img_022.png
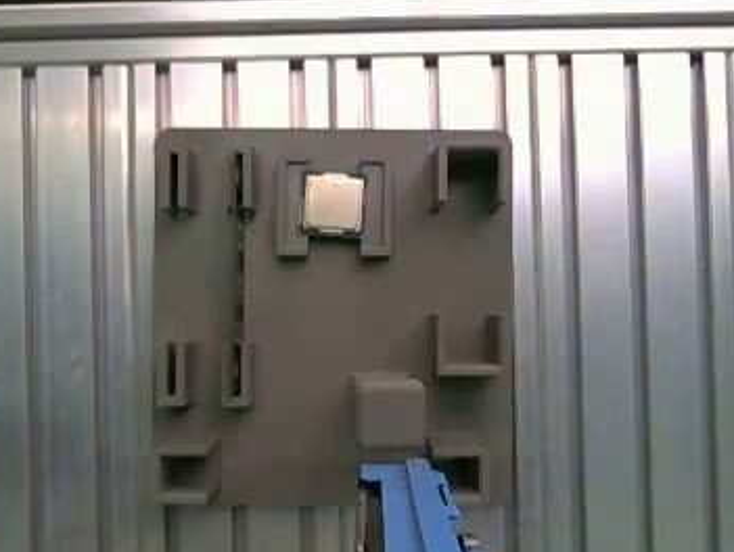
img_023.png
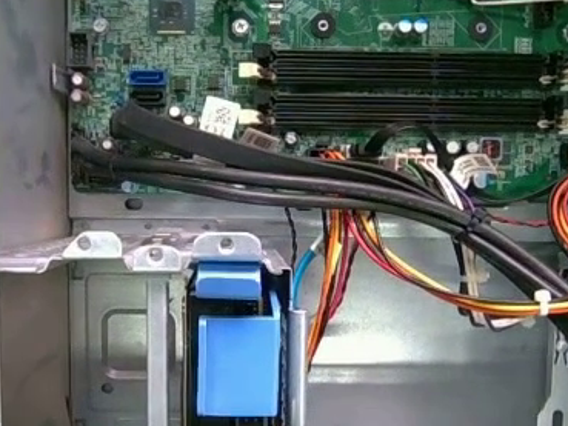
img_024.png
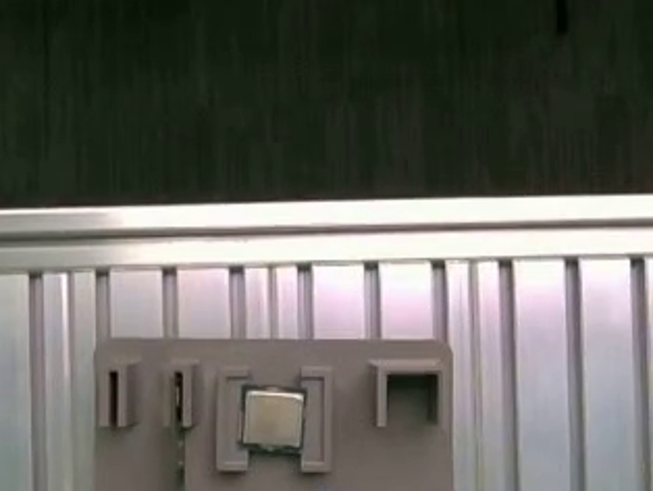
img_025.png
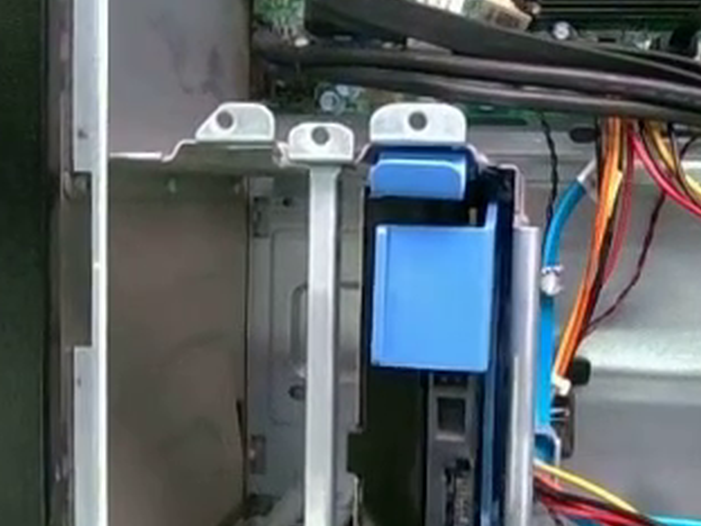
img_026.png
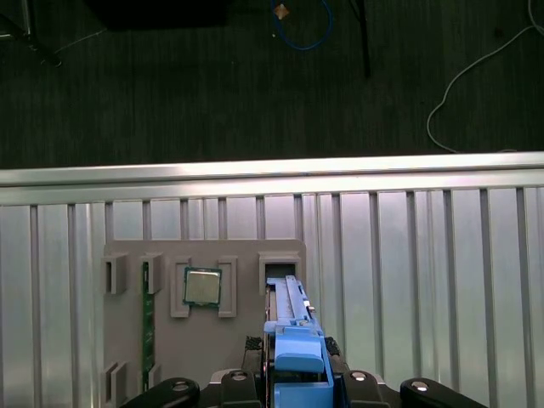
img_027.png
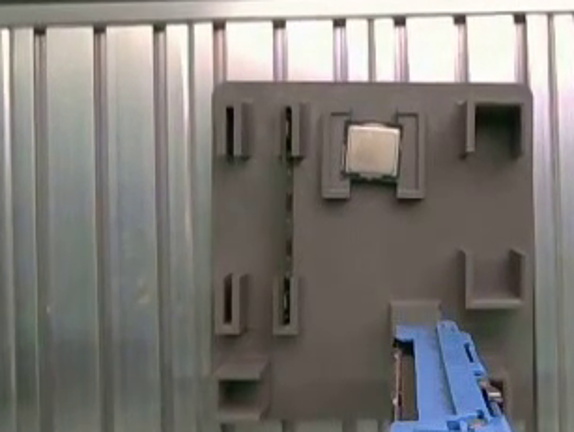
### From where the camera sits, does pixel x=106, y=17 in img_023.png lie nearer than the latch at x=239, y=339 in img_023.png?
no

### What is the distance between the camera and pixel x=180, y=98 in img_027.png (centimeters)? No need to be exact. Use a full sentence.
Relative to the camera, pixel x=180, y=98 in img_027.png sits at a depth of 50 centimeters.

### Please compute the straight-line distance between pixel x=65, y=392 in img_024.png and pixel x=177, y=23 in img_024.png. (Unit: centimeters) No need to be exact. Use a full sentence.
The segment joining pixel x=65, y=392 in img_024.png and pixel x=177, y=23 in img_024.png has a length of 99 centimeters.

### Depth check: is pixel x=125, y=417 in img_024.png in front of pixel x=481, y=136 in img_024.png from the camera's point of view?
yes

